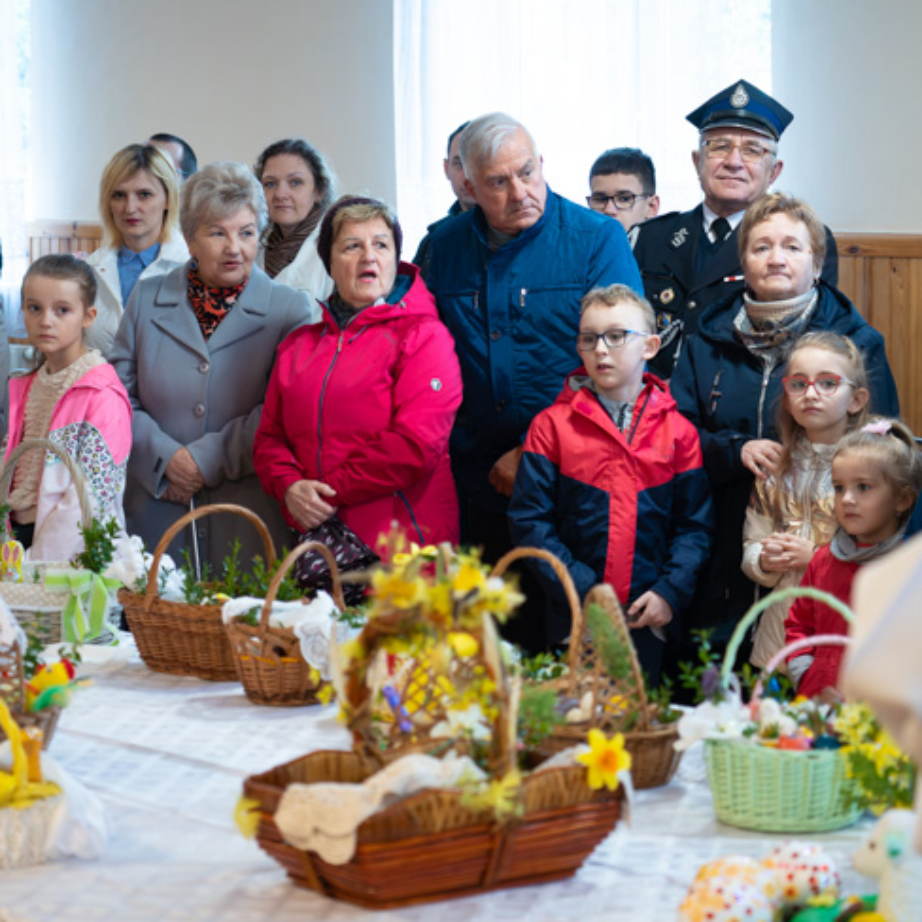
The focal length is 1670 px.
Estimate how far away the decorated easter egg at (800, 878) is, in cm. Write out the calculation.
Endpoints: (761, 864), (835, 864)
Actual span: about 7.6 cm
Span in the image = 835 - 761 = 74 px
Depth = focal length * actual span / span in the image = 1670 * 7.6 / 74 = 171.5 cm
